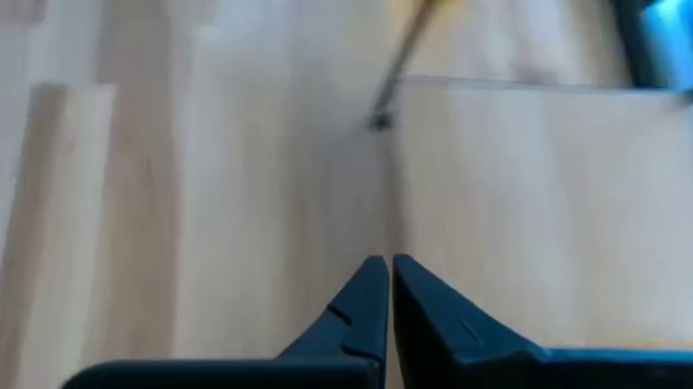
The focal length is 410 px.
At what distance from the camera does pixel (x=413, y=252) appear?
20.8 centimetres
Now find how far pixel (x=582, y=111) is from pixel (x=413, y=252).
14.4 centimetres
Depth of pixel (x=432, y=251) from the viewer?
21.0 centimetres
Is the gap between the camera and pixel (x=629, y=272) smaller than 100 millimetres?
no
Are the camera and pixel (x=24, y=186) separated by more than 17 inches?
no
